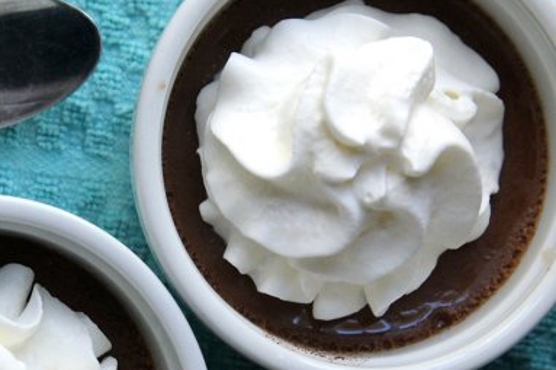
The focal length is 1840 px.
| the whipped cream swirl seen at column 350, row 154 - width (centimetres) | 5.7 |
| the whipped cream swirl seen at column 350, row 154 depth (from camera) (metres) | 0.322 |
